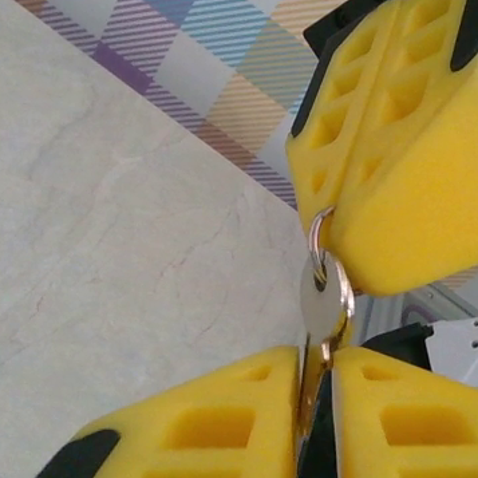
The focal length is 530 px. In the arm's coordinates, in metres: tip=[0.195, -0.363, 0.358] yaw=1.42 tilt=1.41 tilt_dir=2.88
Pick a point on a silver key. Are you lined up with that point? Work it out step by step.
Silver key: at (323, 313)
Going straight down, the gripper lands: below the picture
Error right in the picture ≈ -0.008 m
Error up in the picture ≈ 0.000 m
Picture right, in the arm's axes = (cos(yaw), sin(yaw)) = (cos(1.42), sin(1.42)) = (0.150, 0.989)
Picture up, in the arm's axes = (-sin(yaw), cos(yaw)) = (-0.989, 0.150)
Move = error right × picture right + error up × picture up = -0.008 × (0.150, 0.989) + 0.000 × (-0.989, 0.150) = (-0.001, -0.008) m
New position = tip + move = (0.195, -0.363) + (-0.001, -0.008) = (0.194, -0.371) m
Distance to move = √((-0.001)² + (-0.008)²) = 0.008 m
Lined up (within 0.02 m)? 0.008 < 0.02, so yes
